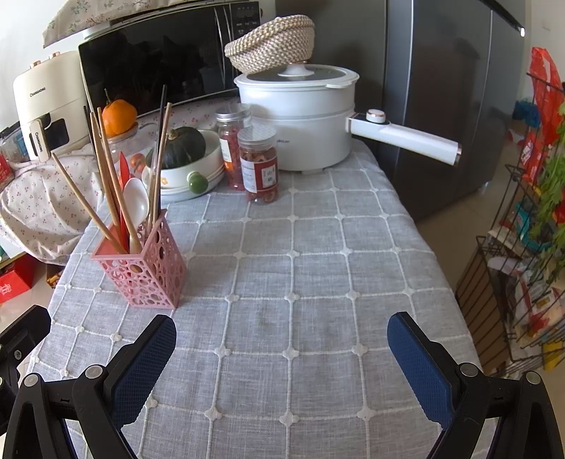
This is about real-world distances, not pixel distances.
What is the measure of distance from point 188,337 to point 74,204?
58.1 centimetres

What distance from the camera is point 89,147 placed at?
1.670 feet

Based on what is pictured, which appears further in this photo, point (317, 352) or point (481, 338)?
point (481, 338)

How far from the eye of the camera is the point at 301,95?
14.48 inches

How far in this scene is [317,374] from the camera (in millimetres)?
228

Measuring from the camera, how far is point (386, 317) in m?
0.27

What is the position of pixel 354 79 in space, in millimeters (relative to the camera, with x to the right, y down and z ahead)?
(124, -277, 381)

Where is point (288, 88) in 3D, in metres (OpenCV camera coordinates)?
(0.008, -0.234, 0.359)

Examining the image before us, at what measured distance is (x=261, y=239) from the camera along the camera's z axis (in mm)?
372

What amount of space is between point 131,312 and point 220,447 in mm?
204

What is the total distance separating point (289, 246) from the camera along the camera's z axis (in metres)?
0.36

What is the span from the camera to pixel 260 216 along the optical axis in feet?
1.34

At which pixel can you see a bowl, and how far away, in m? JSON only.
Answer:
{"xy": [198, 170], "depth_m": 0.407}

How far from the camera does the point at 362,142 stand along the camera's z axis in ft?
1.94

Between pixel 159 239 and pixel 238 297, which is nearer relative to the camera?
pixel 159 239

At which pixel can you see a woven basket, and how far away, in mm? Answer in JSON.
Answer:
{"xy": [272, 44], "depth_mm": 347}

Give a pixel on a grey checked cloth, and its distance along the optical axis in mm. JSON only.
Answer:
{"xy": [300, 282], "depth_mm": 314}

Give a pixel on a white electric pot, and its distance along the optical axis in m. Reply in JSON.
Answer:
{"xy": [300, 117], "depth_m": 0.395}

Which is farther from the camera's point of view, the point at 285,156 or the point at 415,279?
the point at 285,156

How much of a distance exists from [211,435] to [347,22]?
818 mm

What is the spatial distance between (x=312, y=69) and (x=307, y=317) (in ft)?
1.55
